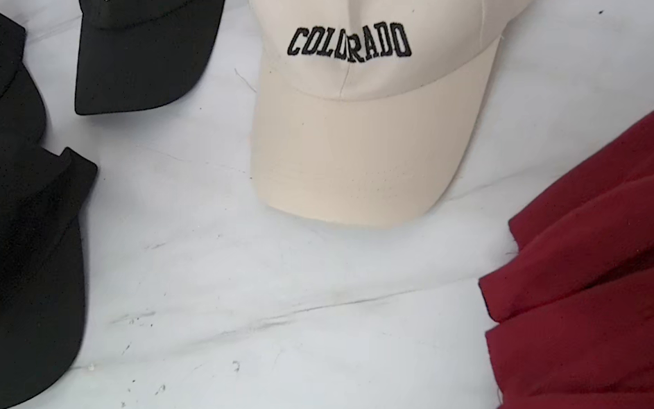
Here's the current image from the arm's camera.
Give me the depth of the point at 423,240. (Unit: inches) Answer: 12.1
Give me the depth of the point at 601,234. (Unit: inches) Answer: 8.3
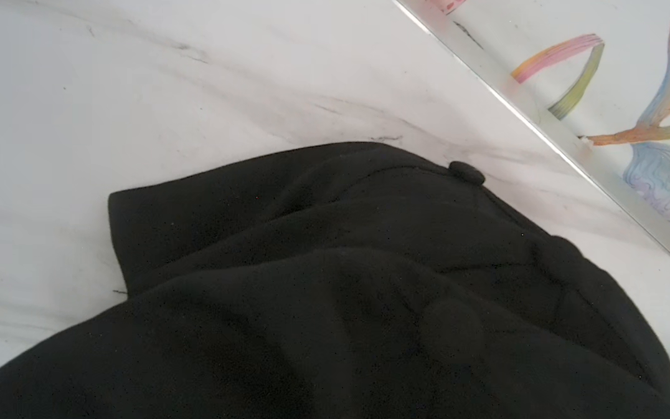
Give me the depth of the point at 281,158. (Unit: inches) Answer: 8.2
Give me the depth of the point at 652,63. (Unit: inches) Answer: 10.1
